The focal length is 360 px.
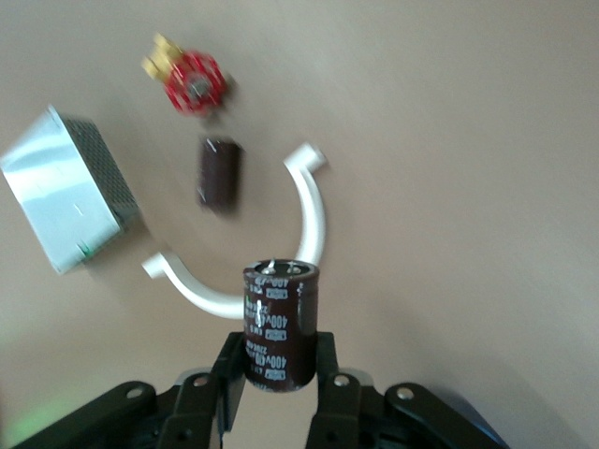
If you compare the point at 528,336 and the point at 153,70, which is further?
the point at 153,70

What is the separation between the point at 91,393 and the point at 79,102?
1.074 ft

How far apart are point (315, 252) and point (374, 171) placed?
81mm

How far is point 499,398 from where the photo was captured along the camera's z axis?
11.20 inches

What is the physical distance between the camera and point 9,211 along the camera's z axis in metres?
0.424

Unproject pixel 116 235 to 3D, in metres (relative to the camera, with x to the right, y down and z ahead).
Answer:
(-0.191, 0.007, 0.371)

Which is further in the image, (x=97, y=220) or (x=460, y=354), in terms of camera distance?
(x=97, y=220)

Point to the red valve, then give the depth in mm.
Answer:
[194,83], 295 mm

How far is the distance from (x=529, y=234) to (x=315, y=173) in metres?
0.169

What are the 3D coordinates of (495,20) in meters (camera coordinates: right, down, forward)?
(0.137, -0.148, 0.256)

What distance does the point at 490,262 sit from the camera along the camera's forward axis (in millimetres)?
275

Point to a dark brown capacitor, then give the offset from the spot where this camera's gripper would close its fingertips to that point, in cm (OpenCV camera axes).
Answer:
(281, 324), offset (0.2, -2.6, -2.6)

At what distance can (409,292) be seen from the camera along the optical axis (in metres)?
0.296

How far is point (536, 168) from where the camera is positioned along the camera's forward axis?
25.9cm

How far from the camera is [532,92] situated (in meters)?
0.254

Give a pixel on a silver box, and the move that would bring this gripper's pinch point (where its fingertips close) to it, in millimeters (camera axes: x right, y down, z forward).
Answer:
[65,192], offset (-217, -97, 181)

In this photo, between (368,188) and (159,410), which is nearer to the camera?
(159,410)

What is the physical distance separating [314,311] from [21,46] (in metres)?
0.455

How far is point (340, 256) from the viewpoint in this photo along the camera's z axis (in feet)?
1.017

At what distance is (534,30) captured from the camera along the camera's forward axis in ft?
0.819
